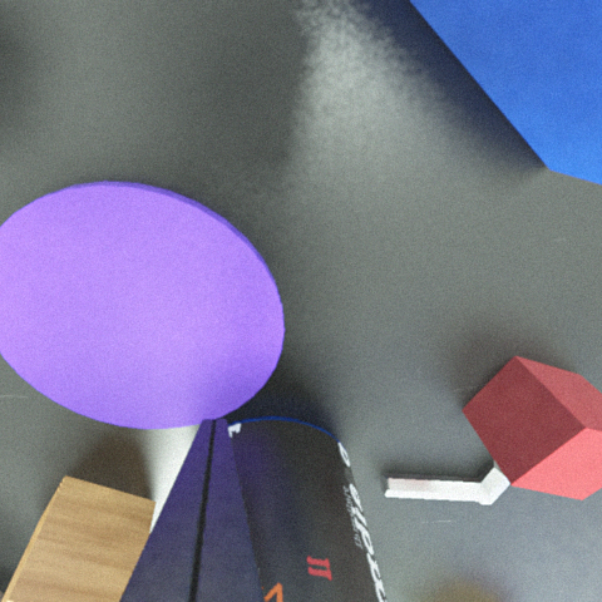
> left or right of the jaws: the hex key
right
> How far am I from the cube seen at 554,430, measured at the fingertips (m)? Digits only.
0.097
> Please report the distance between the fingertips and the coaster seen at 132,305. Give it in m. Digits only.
0.045
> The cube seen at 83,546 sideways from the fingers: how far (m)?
left 0.054
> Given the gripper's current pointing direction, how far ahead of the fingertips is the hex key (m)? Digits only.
0.016
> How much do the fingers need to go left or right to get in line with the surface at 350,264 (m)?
right 0.038
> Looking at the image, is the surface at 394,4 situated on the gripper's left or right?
right
